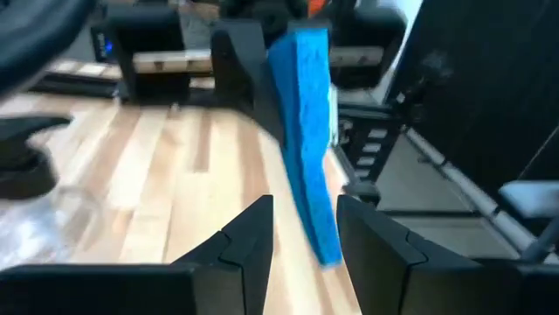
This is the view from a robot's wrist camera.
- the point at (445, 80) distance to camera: 0.63 m
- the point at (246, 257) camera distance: 0.06 m
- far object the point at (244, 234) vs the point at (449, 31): The point at (449, 31)
